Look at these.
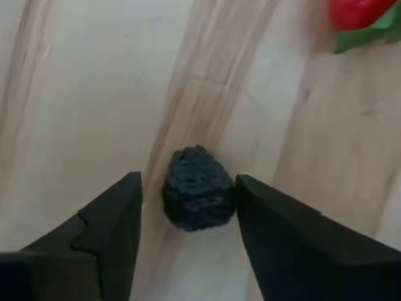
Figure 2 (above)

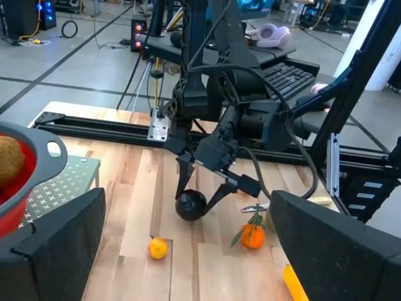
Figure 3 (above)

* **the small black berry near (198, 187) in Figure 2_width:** 0.022 m
